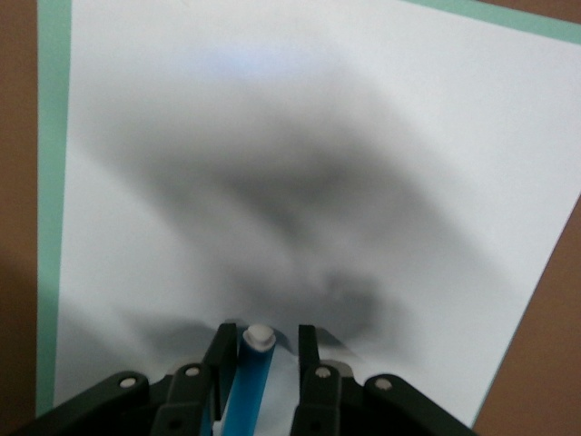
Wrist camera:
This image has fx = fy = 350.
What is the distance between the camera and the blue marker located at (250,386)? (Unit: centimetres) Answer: Roughly 15.4 centimetres.
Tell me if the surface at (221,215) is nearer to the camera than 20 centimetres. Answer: Yep.
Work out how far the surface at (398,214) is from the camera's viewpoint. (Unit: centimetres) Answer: Roughly 14.8 centimetres.
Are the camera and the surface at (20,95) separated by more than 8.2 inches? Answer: Nope.
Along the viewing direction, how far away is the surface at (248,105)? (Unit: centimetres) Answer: Roughly 13.9 centimetres.
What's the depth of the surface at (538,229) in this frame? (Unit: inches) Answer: Roughly 5.8 inches.
